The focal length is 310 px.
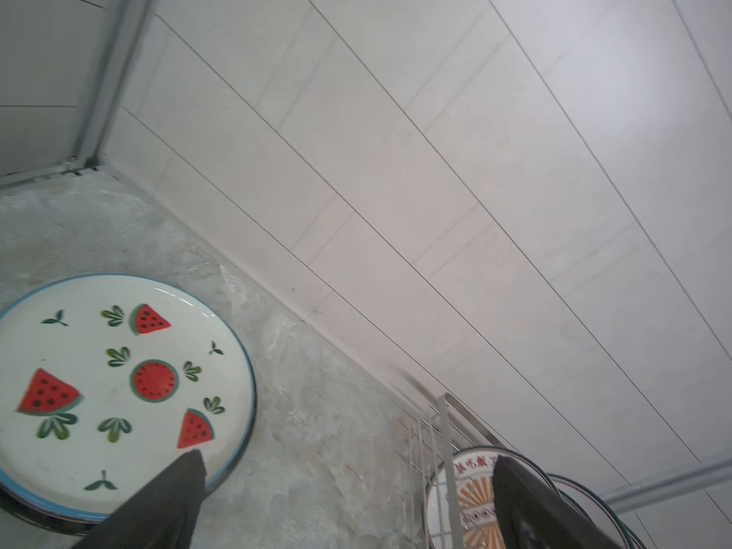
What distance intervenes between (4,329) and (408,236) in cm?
44.1

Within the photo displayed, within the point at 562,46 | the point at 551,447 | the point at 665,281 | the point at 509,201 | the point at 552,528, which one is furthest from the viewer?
the point at 551,447

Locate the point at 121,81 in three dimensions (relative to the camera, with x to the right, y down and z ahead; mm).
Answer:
(-321, -236, 398)

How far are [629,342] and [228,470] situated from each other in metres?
0.65

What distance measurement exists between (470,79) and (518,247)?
23.1 centimetres

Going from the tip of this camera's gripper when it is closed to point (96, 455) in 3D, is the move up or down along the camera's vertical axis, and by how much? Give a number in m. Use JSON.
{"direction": "down", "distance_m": 0.066}

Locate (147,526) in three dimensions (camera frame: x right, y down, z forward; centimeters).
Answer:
(-4.6, 5.0, 5.9)

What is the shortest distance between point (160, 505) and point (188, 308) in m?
0.31

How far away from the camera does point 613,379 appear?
58.5cm

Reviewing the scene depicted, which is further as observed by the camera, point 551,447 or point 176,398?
point 551,447

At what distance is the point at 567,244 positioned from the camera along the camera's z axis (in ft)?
1.58

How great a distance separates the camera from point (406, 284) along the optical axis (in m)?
0.52

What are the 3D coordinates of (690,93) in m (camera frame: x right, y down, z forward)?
(0.378, -0.196, 0.396)

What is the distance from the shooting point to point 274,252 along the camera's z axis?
506 millimetres

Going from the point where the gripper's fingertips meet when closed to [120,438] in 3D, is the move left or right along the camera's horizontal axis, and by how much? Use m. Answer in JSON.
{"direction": "left", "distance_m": 0.184}

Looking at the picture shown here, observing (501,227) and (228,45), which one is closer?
(228,45)

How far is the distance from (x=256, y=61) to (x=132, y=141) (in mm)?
216

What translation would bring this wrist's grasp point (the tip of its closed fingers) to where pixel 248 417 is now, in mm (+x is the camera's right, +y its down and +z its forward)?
(-113, 79, 207)

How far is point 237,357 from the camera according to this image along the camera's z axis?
13.27 inches

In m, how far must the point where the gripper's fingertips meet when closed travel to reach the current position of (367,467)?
0.39

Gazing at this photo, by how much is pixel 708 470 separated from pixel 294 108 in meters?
1.01

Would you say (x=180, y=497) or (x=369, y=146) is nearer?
(x=180, y=497)

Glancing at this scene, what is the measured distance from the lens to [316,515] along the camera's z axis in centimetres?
32.7

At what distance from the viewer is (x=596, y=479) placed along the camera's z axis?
710 mm

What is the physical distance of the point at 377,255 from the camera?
50.4cm

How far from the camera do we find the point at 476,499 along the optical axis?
0.43m

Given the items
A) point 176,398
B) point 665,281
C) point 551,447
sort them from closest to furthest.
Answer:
point 176,398 < point 665,281 < point 551,447
